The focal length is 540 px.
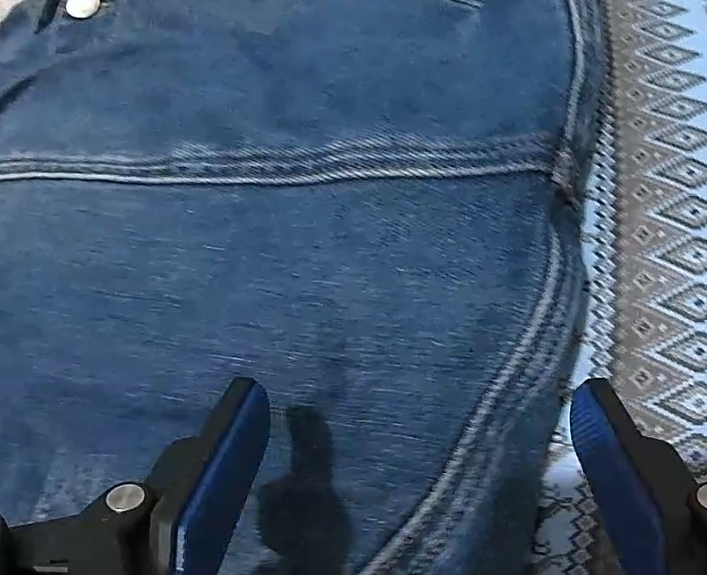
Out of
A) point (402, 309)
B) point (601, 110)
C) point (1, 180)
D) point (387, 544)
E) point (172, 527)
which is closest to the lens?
point (172, 527)

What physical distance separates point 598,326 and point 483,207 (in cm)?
4.7

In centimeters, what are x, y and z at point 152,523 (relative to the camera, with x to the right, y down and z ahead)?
(-3.1, 3.6, 7.4)

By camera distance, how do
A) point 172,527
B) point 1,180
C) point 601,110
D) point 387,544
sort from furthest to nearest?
point 1,180
point 601,110
point 387,544
point 172,527

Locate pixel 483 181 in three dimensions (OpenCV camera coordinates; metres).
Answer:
(0.035, -0.029, 0.143)

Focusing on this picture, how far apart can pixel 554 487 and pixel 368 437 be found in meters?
0.052

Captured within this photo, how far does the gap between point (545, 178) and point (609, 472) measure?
0.084 metres

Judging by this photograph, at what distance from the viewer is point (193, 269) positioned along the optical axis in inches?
6.17

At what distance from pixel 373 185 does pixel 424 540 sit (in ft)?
0.312

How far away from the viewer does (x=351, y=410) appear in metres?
0.131

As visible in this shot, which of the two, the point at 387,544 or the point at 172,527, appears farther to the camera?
the point at 387,544

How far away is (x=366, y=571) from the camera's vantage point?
4.48 inches

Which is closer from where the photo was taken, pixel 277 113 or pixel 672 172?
pixel 672 172

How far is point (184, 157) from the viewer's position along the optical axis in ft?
0.578

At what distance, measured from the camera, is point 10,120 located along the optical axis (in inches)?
8.51

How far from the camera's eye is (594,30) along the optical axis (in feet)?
0.516

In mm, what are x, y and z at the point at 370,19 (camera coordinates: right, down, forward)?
(5, -102, 191)

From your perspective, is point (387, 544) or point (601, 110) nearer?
point (387, 544)

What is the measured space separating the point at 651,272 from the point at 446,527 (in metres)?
0.089

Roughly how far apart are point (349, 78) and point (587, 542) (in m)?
0.159

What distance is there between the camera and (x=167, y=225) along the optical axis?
0.166 metres

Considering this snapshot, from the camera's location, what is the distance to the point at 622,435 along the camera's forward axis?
8.5 cm

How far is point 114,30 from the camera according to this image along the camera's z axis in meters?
0.215
